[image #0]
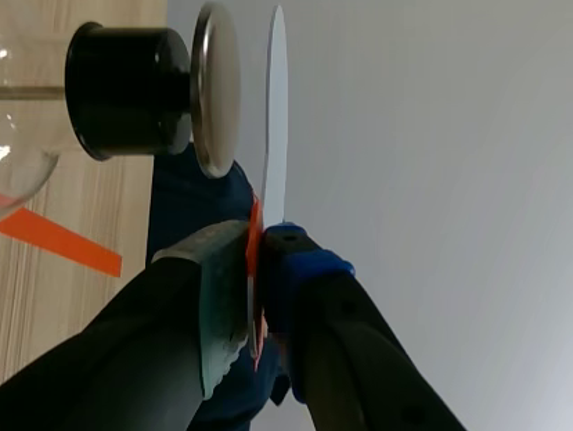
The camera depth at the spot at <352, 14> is 33.9 inches.
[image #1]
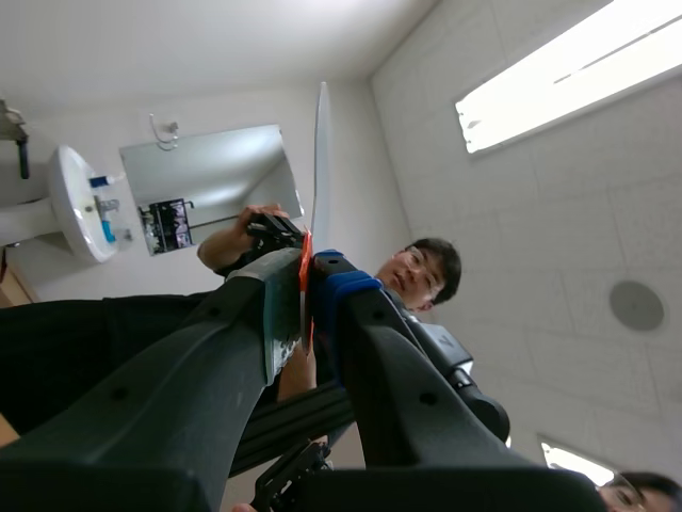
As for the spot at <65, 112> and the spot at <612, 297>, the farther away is the spot at <65, 112>.
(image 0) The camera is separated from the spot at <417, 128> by 37.4 inches.
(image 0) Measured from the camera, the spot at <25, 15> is 13.2 inches away.
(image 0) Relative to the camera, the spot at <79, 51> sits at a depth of 5.7 inches.
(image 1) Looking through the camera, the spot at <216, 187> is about 99.6 inches away.
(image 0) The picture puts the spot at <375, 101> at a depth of 36.7 inches.
